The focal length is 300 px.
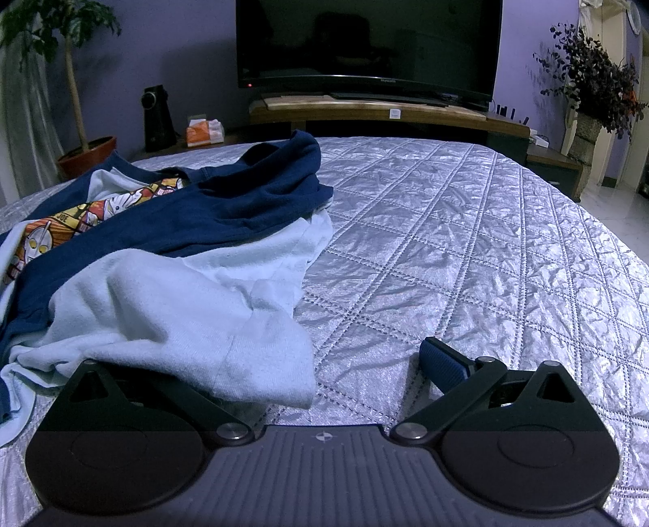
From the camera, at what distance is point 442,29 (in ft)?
2.417

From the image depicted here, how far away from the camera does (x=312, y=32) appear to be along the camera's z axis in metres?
0.698

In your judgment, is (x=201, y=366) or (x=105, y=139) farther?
(x=105, y=139)

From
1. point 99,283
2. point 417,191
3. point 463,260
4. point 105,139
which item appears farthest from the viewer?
point 105,139

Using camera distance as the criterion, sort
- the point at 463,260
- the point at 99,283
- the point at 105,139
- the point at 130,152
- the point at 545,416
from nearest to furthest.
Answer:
the point at 545,416, the point at 99,283, the point at 463,260, the point at 105,139, the point at 130,152

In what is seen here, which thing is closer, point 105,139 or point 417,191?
point 417,191

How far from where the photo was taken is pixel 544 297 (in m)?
0.171

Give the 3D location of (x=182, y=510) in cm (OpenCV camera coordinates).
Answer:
(-2.3, 3.7, 3.3)

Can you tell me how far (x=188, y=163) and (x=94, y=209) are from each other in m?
0.191

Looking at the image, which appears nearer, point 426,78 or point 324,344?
point 324,344

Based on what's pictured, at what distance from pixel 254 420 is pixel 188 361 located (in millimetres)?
44

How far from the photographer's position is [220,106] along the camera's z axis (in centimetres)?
100.0

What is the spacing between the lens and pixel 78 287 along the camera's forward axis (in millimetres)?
116

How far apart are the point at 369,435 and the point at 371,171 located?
1.025 ft

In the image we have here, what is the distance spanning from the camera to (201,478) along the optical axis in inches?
1.60

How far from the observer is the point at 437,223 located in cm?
23.9

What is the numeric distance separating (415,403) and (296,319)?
75 millimetres

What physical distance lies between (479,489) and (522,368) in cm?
12.3

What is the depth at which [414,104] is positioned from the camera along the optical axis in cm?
83.6

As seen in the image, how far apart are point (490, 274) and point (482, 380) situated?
5.49 inches

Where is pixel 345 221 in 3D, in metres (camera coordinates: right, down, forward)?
(0.015, -0.042, 0.235)

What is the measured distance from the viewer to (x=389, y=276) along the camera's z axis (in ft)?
0.612

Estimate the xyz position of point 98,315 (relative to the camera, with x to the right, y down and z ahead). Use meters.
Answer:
(-0.112, 0.020, 0.117)
